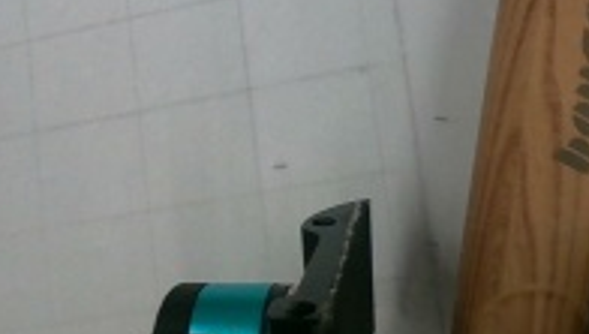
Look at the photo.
Question: Find the distance between the spot at (416, 118) and the camera. I need it in millimetres.
Answer: 116 millimeters

Question: Tell me the distance between the camera and the white gridded table cover seen at (61, 61). I need it in millimetres.
Answer: 147 millimeters

Question: Which is further into the scene, the spot at (545, 185) or the spot at (16, 10)?
Answer: The spot at (16, 10)

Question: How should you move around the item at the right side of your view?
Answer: slowly, without bumping it

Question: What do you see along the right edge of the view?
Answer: a wooden object with dark lettering

Question: Determine the distance from the white gridded table cover seen at (61, 61) to the point seen at (551, 151). I need it in millimetres.
Answer: 103 millimeters

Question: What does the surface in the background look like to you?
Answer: It is a pale white or grey surface marked with faint grid lines.

